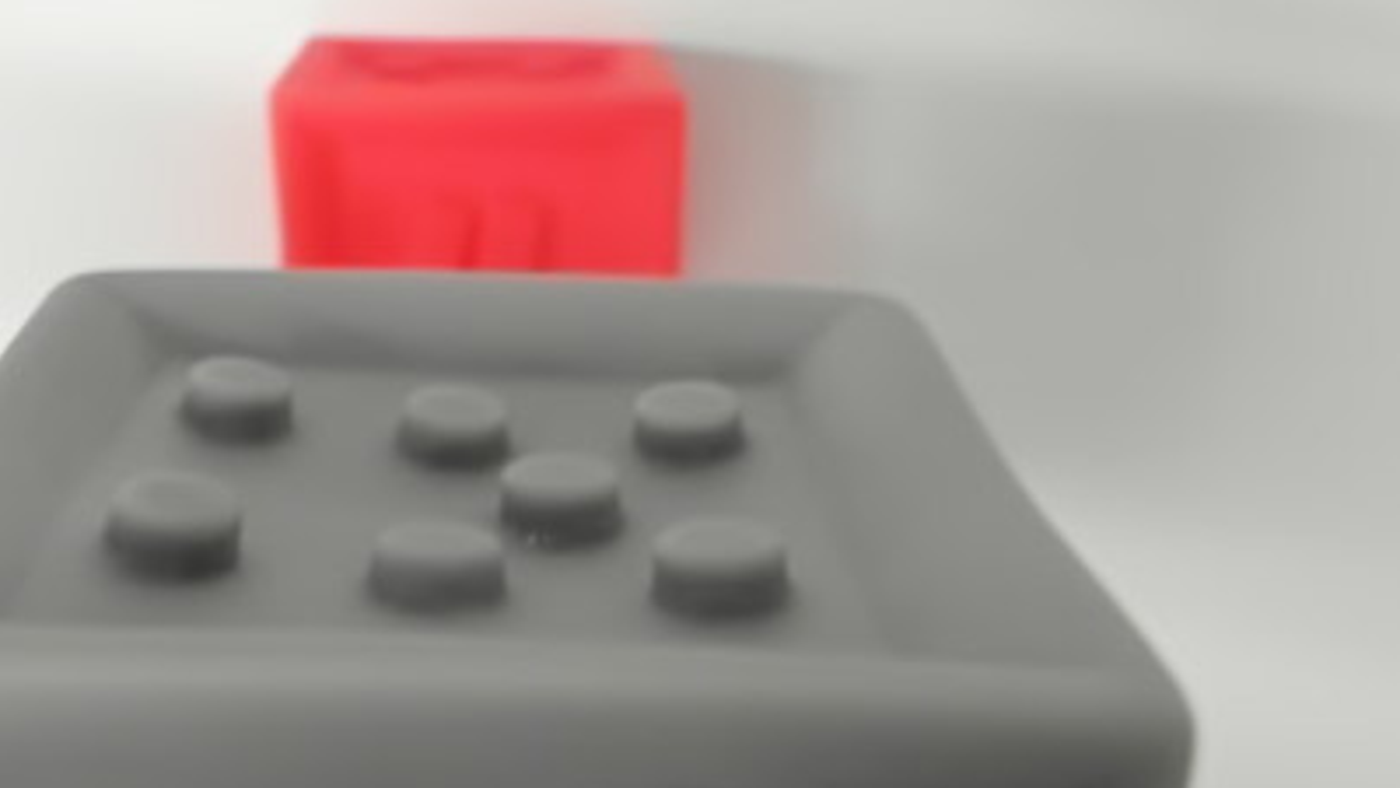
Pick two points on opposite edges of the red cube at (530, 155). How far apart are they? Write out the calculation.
Actual size: about 5.5 cm
Edge pixels: (273, 149), (682, 159)
Size in the image = sqrt((682 - 273)^2 + (159 - 149)^2) = 409 px
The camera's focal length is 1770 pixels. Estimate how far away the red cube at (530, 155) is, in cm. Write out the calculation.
Depth = focal length * actual size / size in the image = 1770 * 5.5 / 409 = 23.8 cm
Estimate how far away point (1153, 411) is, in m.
0.30
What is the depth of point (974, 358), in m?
0.30
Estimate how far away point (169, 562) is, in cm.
7.8
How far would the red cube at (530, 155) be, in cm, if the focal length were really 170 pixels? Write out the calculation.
Depth = focal length * actual size / size in the image = 170 * 5.5 / 409 = 2.3 cm
